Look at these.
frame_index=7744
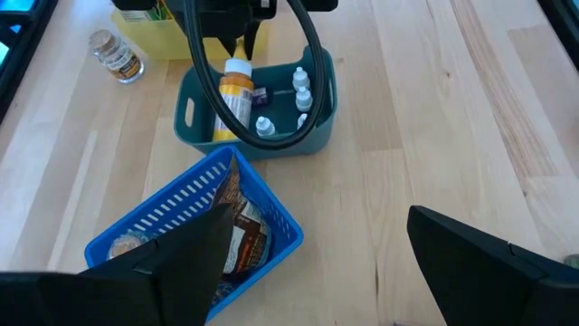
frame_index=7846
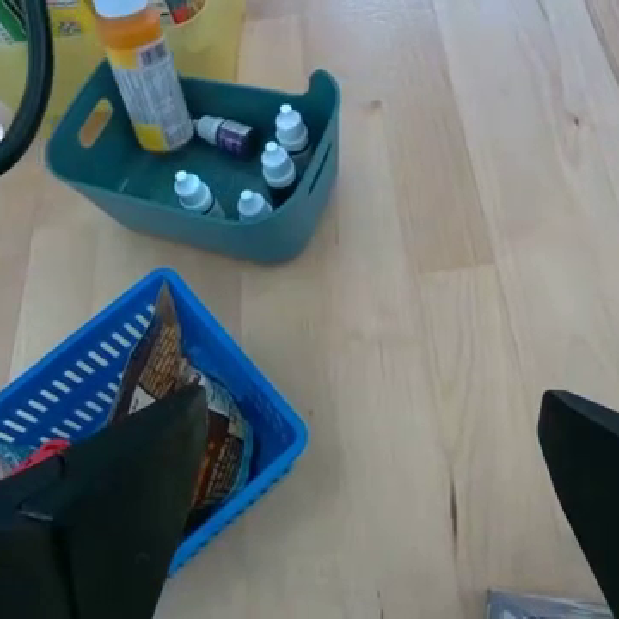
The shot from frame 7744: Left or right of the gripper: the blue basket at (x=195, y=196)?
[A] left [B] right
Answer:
A
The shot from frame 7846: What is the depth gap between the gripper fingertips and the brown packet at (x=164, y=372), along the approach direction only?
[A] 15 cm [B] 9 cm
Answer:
B
